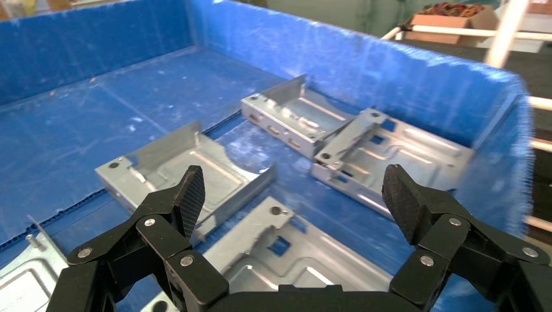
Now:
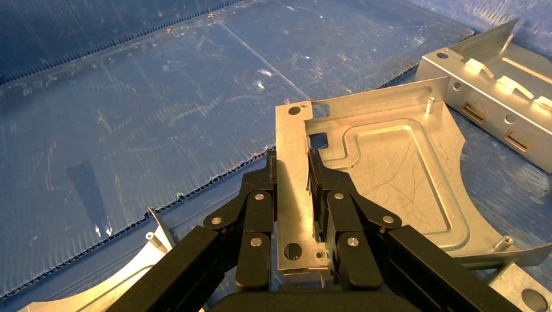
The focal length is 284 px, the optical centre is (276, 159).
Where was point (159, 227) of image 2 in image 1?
[40, 233]
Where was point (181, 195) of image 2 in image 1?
[60, 211]
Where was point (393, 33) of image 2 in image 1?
[235, 86]
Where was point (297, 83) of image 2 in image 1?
[162, 124]
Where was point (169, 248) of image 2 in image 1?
[48, 246]
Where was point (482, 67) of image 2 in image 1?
[274, 103]
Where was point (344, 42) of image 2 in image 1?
[199, 94]
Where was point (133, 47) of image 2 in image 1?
[16, 108]
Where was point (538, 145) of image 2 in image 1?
[301, 144]
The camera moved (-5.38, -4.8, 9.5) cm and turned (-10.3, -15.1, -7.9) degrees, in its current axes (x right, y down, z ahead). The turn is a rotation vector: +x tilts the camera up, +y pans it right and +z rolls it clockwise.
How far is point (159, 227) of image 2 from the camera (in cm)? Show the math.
Same point in image 1: (40, 233)
Lens distortion: small
With the camera's turn undone = (40, 233) rotated by (10.3, 15.1, 7.9) degrees = (146, 151)
Disparity in y = 151 − 227 = -76 px
Pixels from centre = 151 − 159 = -8 px
Depth = (focal length × move down − pixels from centre × move ahead) / disparity = (284 × (-4.8) − (-8) × 9.5) / (-76) = (-1363.2 − (-76)) / (-76) = -1287.2 / (-76) = 16.9 cm
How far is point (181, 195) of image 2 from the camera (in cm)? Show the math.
Same point in image 1: (60, 211)
Lens distortion: small
With the camera's turn undone = (60, 211) rotated by (10.3, 15.1, 7.9) degrees = (160, 135)
Disparity in y = 135 − 195 = -60 px
Pixels from centre = 135 − 159 = -24 px
Depth = (focal length × move down − pixels from centre × move ahead) / disparity = (284 × (-4.8) − (-24) × 9.5) / (-60) = (-1363.2 − (-228)) / (-60) = -1135.2 / (-60) = 18.9 cm
